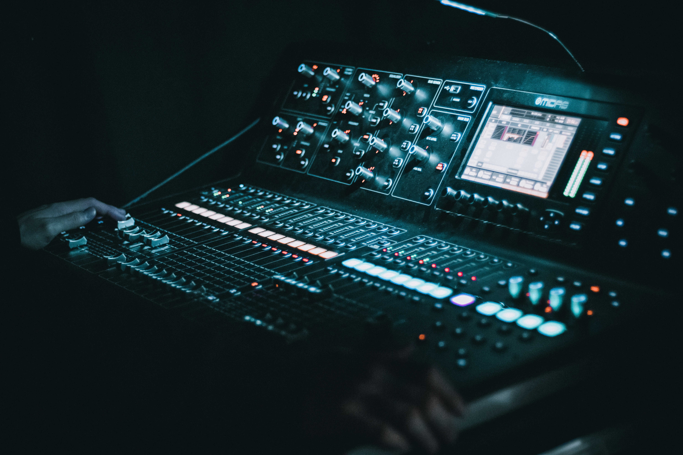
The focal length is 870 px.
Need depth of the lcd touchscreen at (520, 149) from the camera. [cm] About 102.8 centimetres
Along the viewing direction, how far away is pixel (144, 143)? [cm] About 134.5 centimetres
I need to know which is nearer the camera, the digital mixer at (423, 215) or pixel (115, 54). The digital mixer at (423, 215)
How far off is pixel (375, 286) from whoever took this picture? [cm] About 92.8 centimetres
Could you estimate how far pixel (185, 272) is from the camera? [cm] About 98.9 centimetres
